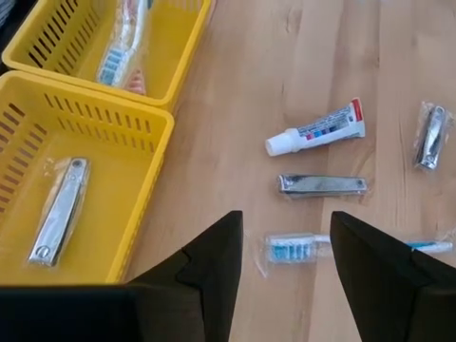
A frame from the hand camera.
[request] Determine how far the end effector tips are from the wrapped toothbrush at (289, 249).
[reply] about 12.9 cm
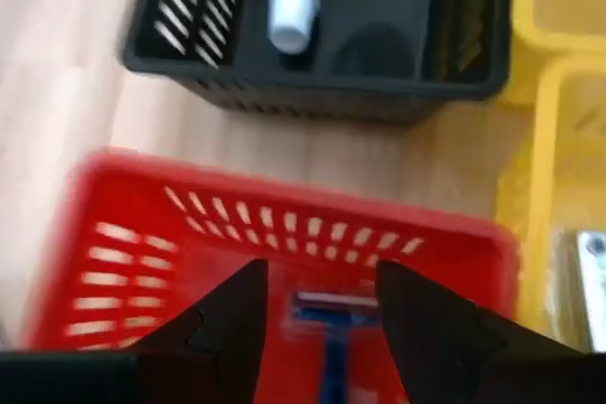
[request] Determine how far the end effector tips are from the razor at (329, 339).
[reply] about 4.1 cm
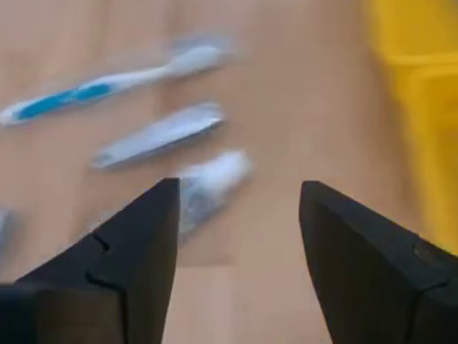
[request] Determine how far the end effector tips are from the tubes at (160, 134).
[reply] about 15.5 cm
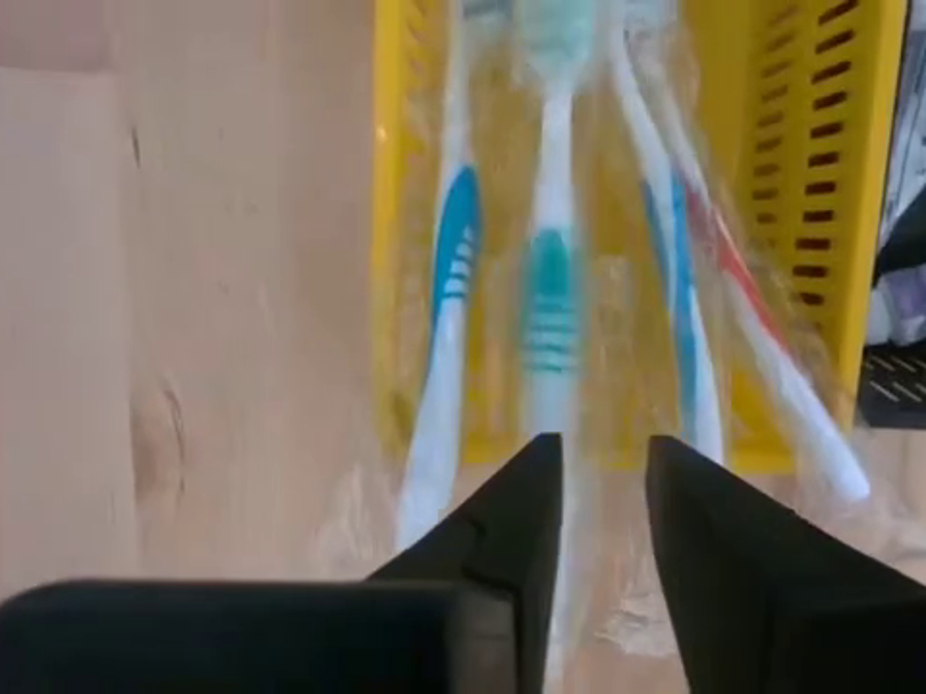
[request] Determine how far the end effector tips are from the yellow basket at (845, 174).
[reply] about 9.2 cm
